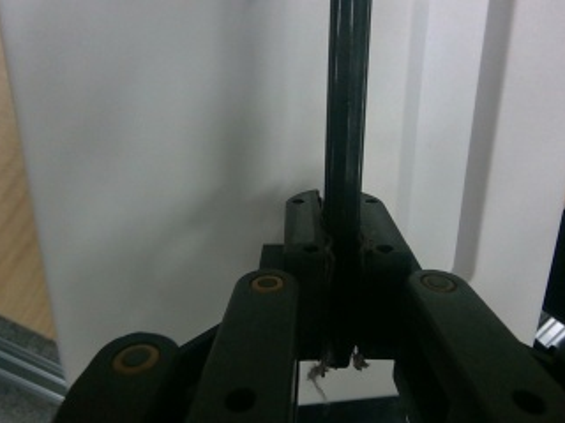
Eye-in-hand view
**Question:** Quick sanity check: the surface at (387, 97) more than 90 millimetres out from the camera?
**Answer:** yes

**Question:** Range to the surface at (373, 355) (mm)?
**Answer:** 83 millimetres

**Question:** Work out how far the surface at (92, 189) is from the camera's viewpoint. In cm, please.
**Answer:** 14.0 centimetres

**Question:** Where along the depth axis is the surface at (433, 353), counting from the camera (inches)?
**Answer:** 2.4 inches

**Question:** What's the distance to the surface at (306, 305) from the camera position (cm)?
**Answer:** 8.0 centimetres

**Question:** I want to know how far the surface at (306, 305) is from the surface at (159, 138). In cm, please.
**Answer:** 8.8 centimetres

